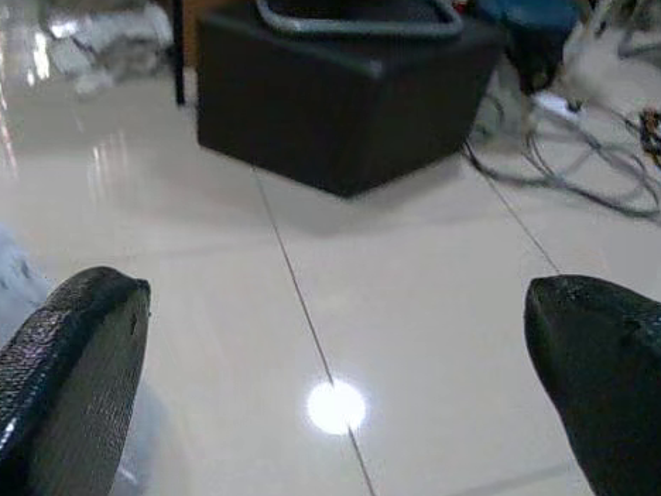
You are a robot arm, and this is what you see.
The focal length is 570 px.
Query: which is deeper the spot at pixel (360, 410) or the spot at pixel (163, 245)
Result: the spot at pixel (163, 245)
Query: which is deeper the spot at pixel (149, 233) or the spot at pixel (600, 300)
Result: the spot at pixel (149, 233)
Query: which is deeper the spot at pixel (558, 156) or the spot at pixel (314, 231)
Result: the spot at pixel (558, 156)
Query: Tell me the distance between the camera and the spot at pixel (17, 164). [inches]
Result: 43.0 inches
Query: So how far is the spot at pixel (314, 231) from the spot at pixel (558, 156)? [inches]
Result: 25.8 inches
